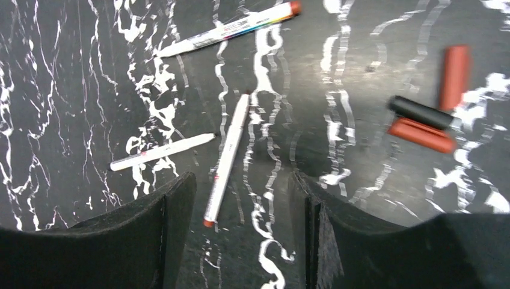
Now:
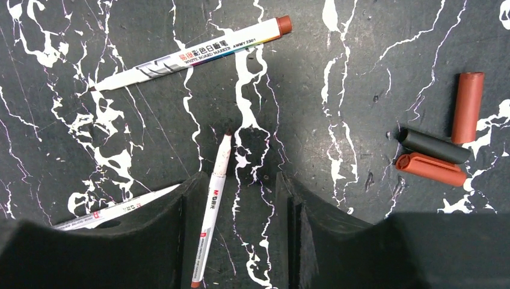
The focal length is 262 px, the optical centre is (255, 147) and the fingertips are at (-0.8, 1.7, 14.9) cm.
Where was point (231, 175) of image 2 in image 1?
[245, 130]
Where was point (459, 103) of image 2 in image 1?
[446, 74]
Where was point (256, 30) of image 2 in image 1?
[273, 11]
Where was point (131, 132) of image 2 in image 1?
[177, 90]
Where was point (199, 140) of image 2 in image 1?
[226, 99]
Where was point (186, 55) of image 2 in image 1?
[221, 29]
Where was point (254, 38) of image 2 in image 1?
[270, 17]
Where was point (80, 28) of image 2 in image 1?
[155, 13]
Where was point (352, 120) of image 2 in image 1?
[349, 87]
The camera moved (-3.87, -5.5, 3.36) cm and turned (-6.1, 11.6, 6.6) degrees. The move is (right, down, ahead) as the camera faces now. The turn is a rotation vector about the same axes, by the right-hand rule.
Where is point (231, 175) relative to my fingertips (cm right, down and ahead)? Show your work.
Match in image 1: (245, 130)
Lens distortion: small
With the camera's turn undone = (245, 130) rotated by (6.1, -11.6, -6.6) degrees = (187, 105)
Shift in y = 105 - 175 = -70 px
Pixels from centre = 105 - 147 = -42 px
Depth = (focal length * move down - pixels from centre * move ahead) / shift = (262 * (-5.5) - (-42) * 3.36) / (-70) = (-1441 - (-141.12)) / (-70) = -1299.88 / (-70) = 18.6 cm
Right of the camera = (x - centre x) * depth / focal length = (231 - 255) * 18.6 / 262 = -1.7 cm
Down from the camera = (y - centre y) * depth / focal length = (175 - 147) * 18.6 / 262 = 2.0 cm
From the fingertips = (right, down, depth) - fingertips = (-1.7, 2.0, 18.6) - (-0.8, 1.7, 14.9) = (-0.9, 0.3, 3.7) cm
Would the fingertips close on that exact spot? no
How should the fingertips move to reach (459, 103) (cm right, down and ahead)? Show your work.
Match in image 1: (446, 74)
Lens distortion: small
With the camera's turn undone = (446, 74) rotated by (6.1, -11.6, -6.6) degrees = (370, 36)
Shift in x = 370 - 459 = -89 px
Pixels from centre = 370 - 255 = 115 px
Depth = (focal length * move right - pixels from centre * move ahead) / shift = (262 * (-3.87) - 115 * 3.36) / (-89) = (-1013.94 - 386.4) / (-89) = -1400.34 / (-89) = 15.7 cm
Right of the camera ~ 12.4 cm
Down from the camera ~ -2.7 cm
From the fingertips = (right, down, depth) - fingertips = (12.4, -2.7, 15.7) - (-0.8, 1.7, 14.9) = (13.2, -4.4, 0.8) cm
Would the fingertips close on that exact spot? no
